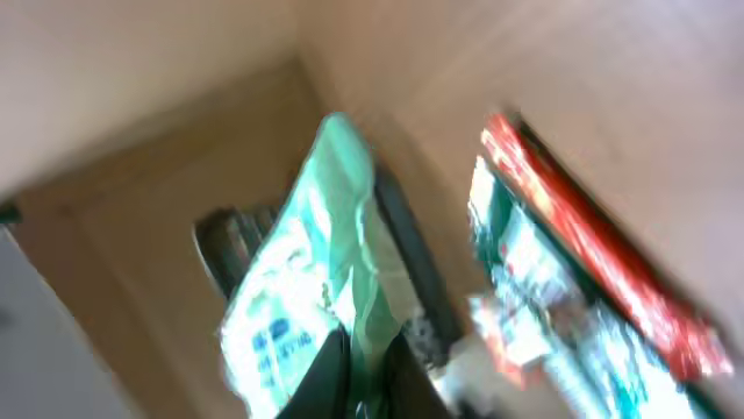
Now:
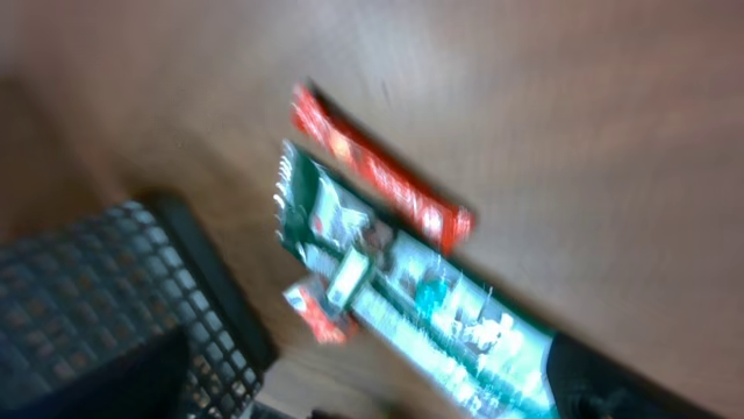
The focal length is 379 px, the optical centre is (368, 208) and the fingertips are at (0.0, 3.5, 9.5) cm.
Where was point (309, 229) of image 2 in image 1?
[497, 252]
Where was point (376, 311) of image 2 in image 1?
[567, 378]
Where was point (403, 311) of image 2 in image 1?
[598, 393]
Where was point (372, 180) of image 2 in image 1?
[572, 240]
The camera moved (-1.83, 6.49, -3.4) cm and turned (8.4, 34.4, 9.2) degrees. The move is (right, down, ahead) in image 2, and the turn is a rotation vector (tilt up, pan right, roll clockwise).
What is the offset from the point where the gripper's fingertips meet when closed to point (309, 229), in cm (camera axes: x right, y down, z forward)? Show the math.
Match in image 1: (497, 252)
Lens distortion: small
With the camera's turn undone = (497, 252) rotated by (-8.4, -34.4, -9.2) degrees = (273, 307)
Disparity in y = 307 − 229 = 78 px
Pixels from centre = 307 − 208 = 99 px
Depth = (focal length × move down − pixels from centre × move ahead) / disparity = (379 × 6.49 − 99 × (-3.4)) / 78 = (2459.71 − (-336.6)) / 78 = 2796.31 / 78 = 35.9 cm
Right of the camera = (x − centre x) × depth / focal length = (309 − 368) × 35.9 / 379 = -5.6 cm
Down from the camera = (y − centre y) × depth / focal length = (229 − 208) × 35.9 / 379 = 2.0 cm
Offset = (right, down, depth) − fingertips = (-5.6, 2.0, 35.9) − (0.0, 3.5, 9.5) = (-5.6, -1.5, 26.4) cm
Between the fingers? no
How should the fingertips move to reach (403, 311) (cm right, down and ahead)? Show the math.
Match in image 1: (598, 393)
Lens distortion: small
With the camera's turn undone = (598, 393) rotated by (-8.4, -34.4, -9.2) degrees = (381, 410)
Disparity in y = 410 − 311 = 99 px
Pixels from centre = 410 − 208 = 202 px
Depth = (focal length × move down − pixels from centre × move ahead) / disparity = (379 × 6.49 − 202 × (-3.4)) / 99 = (2459.71 − (-686.8)) / 99 = 3146.51 / 99 = 31.8 cm
Right of the camera = (x − centre x) × depth / focal length = (403 − 368) × 31.8 / 379 = 2.9 cm
Down from the camera = (y − centre y) × depth / focal length = (311 − 208) × 31.8 / 379 = 8.6 cm
Offset = (right, down, depth) − fingertips = (2.9, 8.6, 31.8) − (0.0, 3.5, 9.5) = (2.9, 5.1, 22.3) cm
Between the fingers? no
